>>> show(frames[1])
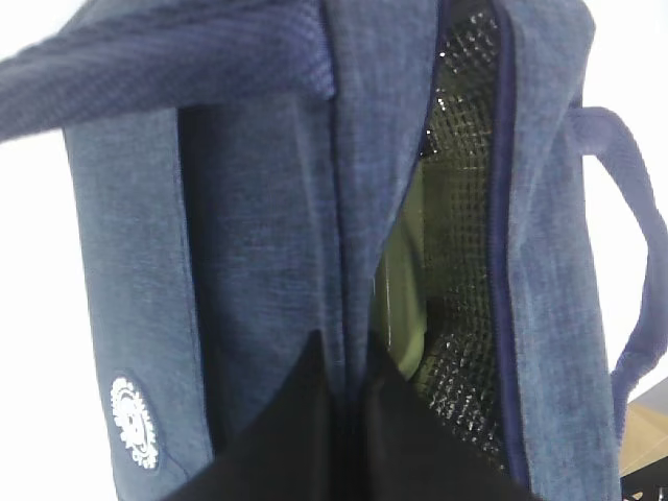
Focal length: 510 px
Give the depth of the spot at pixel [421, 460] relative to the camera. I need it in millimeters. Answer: 69 millimeters
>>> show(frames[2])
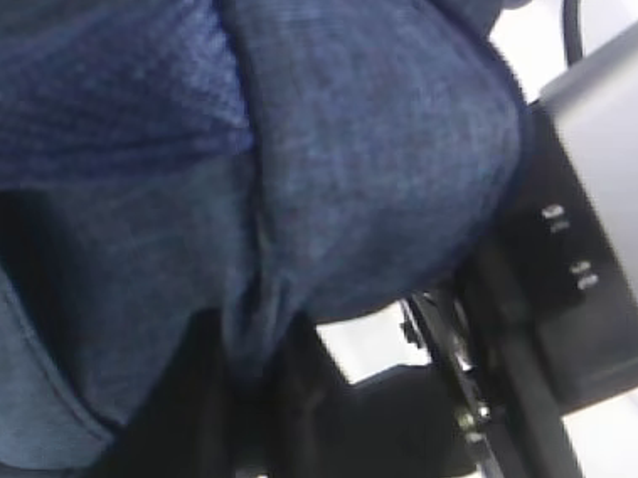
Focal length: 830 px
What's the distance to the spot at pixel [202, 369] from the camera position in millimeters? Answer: 98 millimeters
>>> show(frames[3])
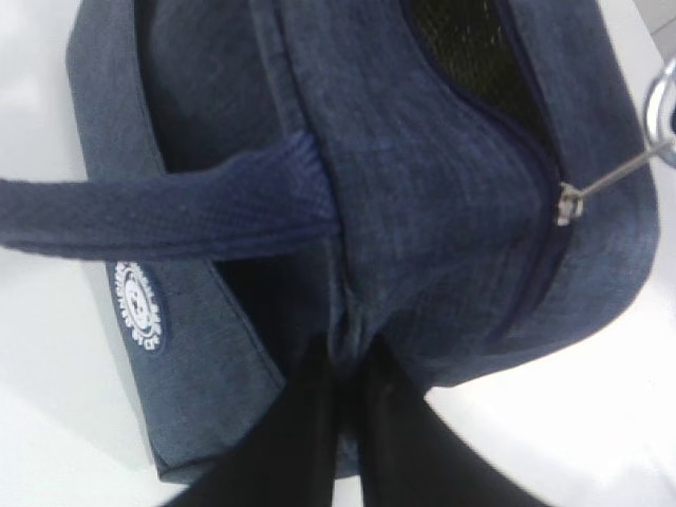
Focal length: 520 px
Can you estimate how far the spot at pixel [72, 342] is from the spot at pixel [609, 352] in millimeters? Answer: 386 millimeters
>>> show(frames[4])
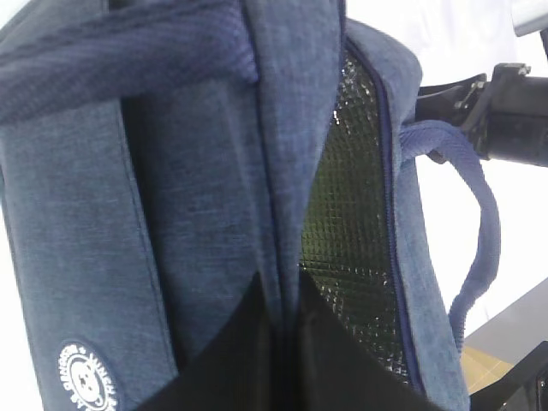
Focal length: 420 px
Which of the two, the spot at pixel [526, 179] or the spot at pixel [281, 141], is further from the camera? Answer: the spot at pixel [526, 179]
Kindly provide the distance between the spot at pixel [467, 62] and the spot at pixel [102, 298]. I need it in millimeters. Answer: 436 millimeters
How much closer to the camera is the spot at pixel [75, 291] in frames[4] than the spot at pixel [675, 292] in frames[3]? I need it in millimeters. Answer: 328 millimeters
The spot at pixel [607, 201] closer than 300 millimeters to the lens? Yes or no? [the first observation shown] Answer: no
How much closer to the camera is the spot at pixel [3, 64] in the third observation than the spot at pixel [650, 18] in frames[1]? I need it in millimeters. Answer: 147 millimeters
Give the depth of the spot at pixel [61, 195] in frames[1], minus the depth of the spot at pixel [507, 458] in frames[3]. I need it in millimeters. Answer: -115 millimeters
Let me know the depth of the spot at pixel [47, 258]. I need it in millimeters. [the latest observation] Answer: 148 millimeters
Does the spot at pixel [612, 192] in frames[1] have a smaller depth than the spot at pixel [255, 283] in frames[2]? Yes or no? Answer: no
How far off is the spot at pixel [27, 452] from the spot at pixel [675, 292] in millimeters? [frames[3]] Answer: 507 millimeters
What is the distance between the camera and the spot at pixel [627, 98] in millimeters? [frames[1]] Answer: 436 millimeters
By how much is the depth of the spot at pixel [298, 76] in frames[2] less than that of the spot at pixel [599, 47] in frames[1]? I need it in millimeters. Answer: 317 millimeters
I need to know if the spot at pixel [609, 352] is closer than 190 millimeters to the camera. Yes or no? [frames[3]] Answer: no
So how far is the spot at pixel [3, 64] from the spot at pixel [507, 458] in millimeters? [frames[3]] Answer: 393 millimeters
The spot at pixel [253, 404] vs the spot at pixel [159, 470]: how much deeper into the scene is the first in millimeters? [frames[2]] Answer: 28 millimeters
